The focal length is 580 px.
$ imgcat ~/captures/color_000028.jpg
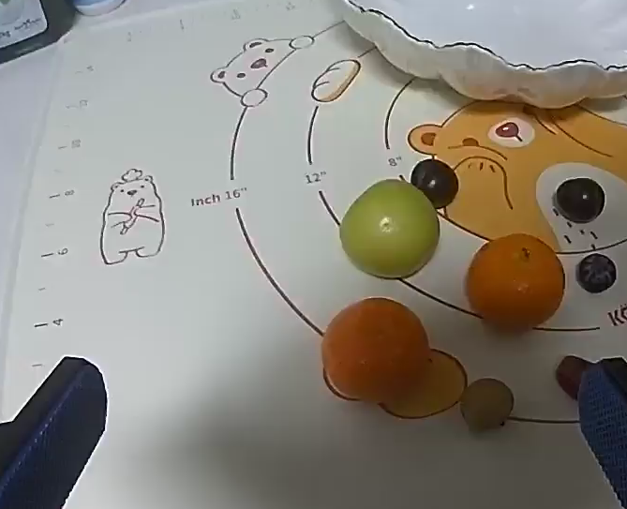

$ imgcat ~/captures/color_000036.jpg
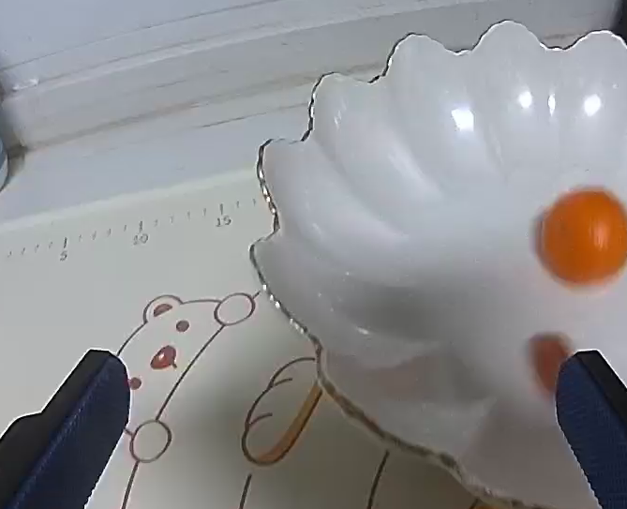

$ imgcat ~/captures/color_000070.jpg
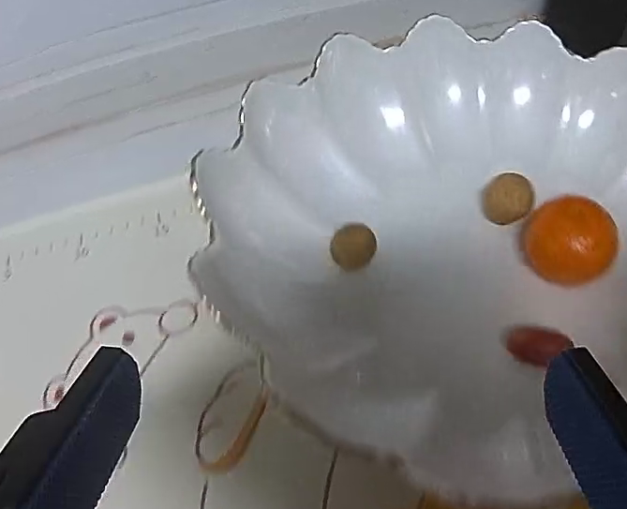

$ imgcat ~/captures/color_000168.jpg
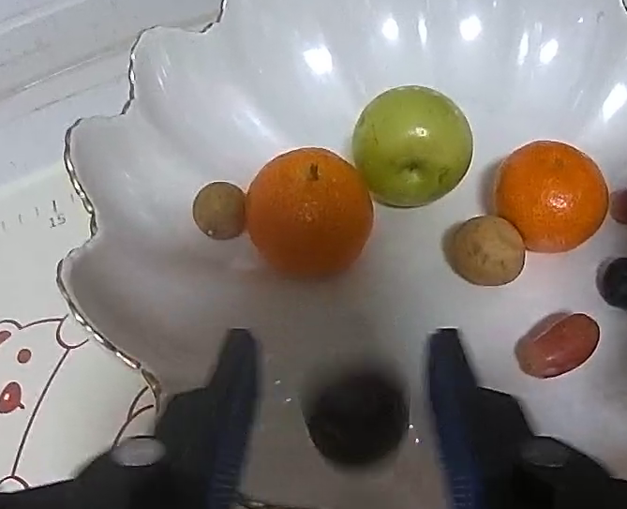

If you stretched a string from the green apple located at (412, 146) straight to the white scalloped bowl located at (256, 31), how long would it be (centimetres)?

9.9 centimeters.

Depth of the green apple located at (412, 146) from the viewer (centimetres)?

21.0 centimeters.

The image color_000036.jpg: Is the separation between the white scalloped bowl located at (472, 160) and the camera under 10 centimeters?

No.

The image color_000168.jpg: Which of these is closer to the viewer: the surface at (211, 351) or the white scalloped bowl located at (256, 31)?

The surface at (211, 351).

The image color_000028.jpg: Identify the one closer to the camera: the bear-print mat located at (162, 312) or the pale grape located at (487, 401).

The pale grape.

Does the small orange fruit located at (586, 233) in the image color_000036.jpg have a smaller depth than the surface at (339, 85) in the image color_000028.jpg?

Yes.

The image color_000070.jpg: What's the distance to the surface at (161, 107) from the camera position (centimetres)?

40.0 centimeters.

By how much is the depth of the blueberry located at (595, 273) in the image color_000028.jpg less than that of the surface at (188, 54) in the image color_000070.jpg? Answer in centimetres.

11.6 centimeters.

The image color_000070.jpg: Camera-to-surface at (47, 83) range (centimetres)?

36.1 centimeters.

